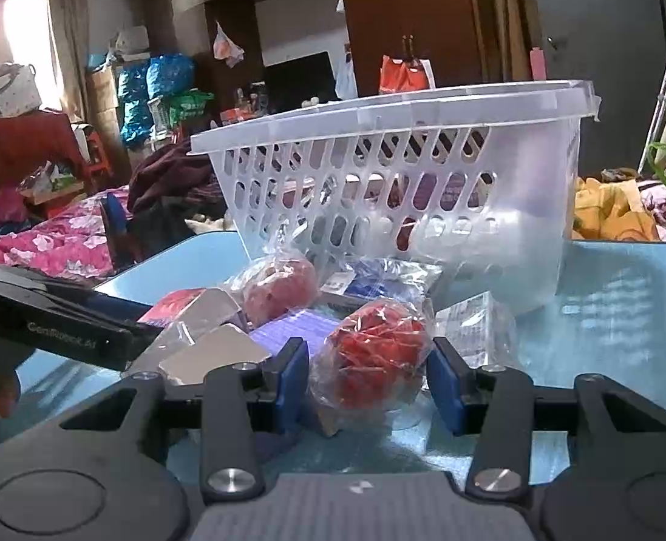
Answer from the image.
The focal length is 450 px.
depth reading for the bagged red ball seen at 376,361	0.129 m.
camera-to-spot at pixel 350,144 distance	0.249 m.
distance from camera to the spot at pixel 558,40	2.098 m.
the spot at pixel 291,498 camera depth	0.055 m.
